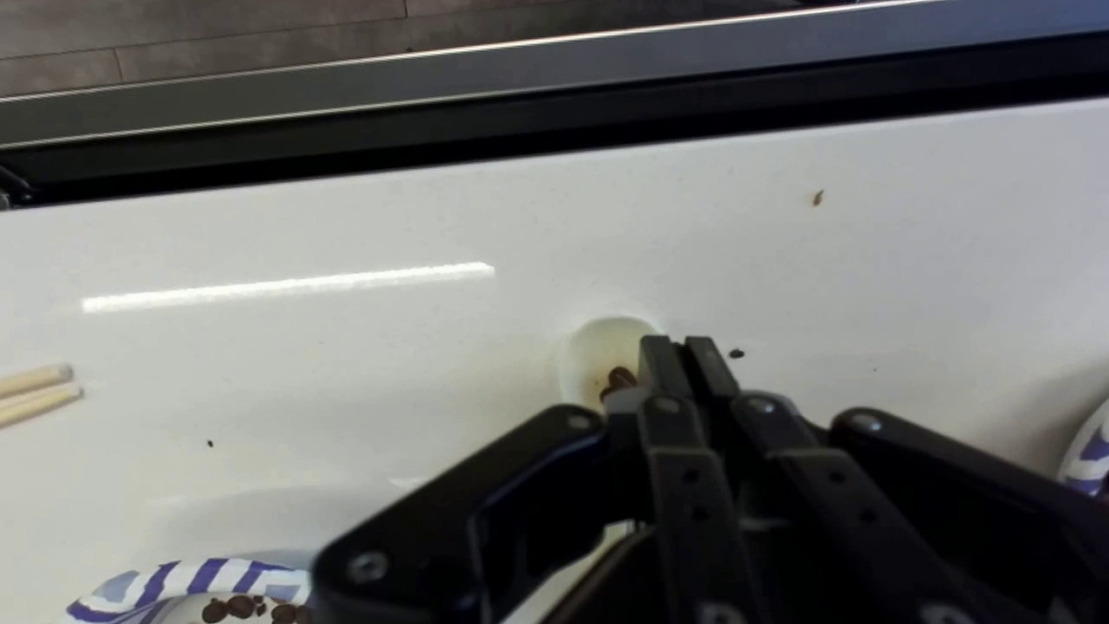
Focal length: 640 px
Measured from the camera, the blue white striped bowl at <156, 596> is 7.5 in away.
